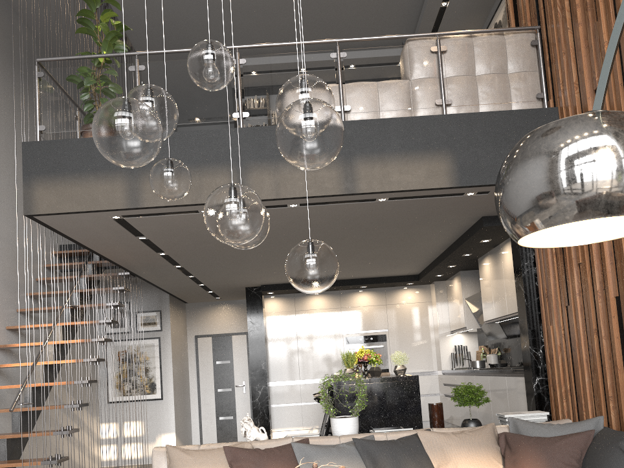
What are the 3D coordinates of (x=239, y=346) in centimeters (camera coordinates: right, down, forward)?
(-131, 201, 998)

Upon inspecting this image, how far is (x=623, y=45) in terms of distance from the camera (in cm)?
382

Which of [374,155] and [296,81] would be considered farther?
[374,155]

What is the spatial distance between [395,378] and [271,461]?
2.63 meters

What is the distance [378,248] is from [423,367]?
122 inches

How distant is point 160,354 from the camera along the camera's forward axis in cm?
877

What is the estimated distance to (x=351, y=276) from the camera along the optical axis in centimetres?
855

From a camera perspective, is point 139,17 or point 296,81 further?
point 139,17

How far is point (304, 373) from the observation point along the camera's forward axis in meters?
8.85

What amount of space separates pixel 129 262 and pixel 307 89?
4.80 m

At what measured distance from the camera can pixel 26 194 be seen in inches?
181

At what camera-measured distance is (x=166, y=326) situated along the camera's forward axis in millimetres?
8897

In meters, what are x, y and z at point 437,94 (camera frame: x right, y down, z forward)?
(1.03, -1.12, 4.88)

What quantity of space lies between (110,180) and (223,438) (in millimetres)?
6382

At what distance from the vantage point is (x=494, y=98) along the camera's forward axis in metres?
4.87

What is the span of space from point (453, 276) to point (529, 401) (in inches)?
137

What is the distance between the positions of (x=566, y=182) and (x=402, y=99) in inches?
158

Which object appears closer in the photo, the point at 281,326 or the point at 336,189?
the point at 336,189

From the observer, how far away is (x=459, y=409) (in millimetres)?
7629

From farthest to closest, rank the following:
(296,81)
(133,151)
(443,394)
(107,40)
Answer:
(443,394)
(107,40)
(296,81)
(133,151)

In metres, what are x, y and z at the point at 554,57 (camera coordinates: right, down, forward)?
(1.96, -1.40, 4.86)

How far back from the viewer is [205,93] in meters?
4.88

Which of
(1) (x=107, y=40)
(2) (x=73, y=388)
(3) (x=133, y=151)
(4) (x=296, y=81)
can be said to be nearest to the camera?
(3) (x=133, y=151)
